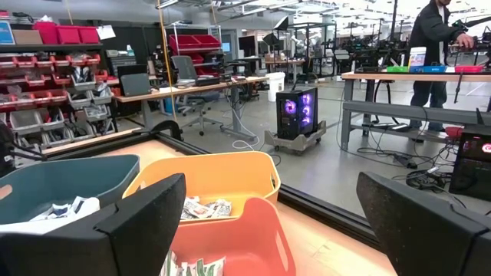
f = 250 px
Left/right offset of the yellow bin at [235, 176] with respect to the end effector?
A: 1.1 inches to the right
B: 1.1 inches to the left
Answer: B: 1.1 inches to the left
Determine the axial distance between the fingertips and the yellow bin.
A: 7.0 inches
B: 11.7 inches
Answer: B: 11.7 inches
